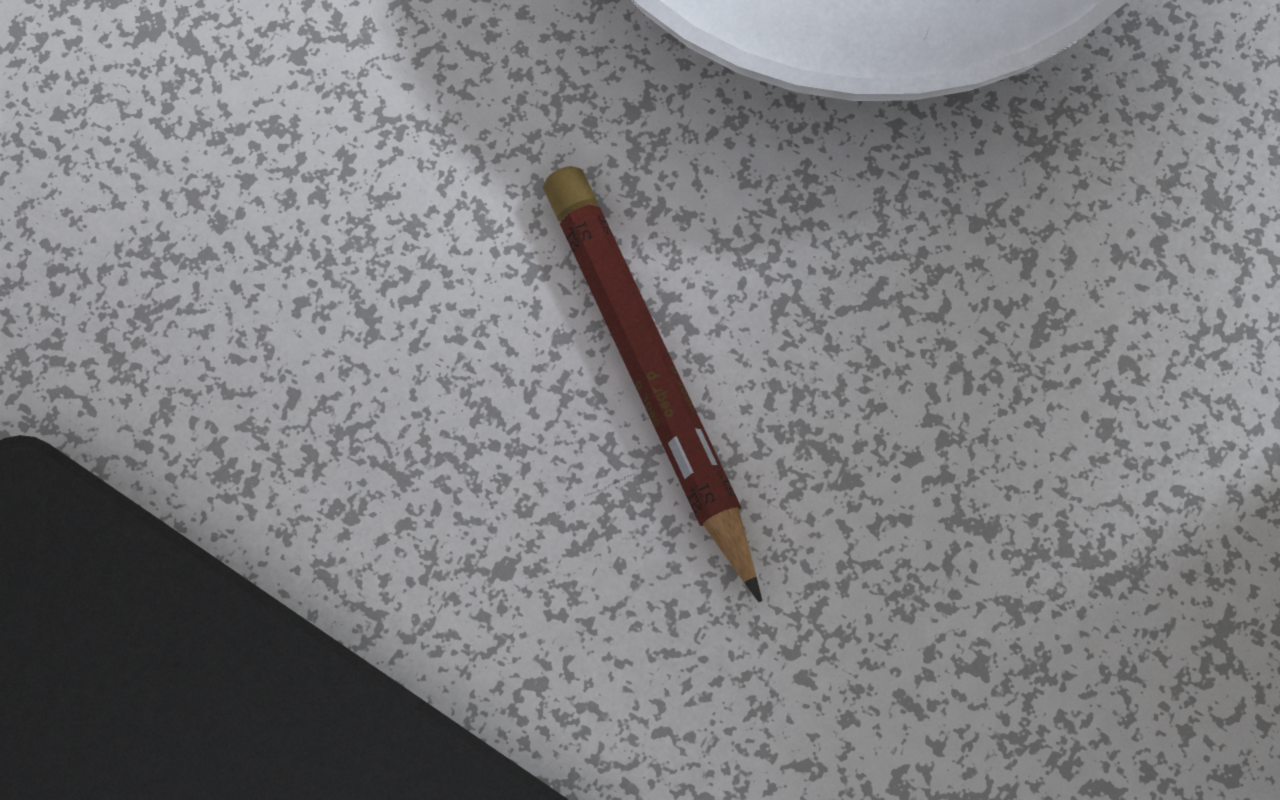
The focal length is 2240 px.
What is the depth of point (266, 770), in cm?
36.5
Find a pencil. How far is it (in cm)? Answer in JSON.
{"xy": [651, 367], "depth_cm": 38.9}
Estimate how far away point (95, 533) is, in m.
0.38
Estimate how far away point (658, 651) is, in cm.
38.2
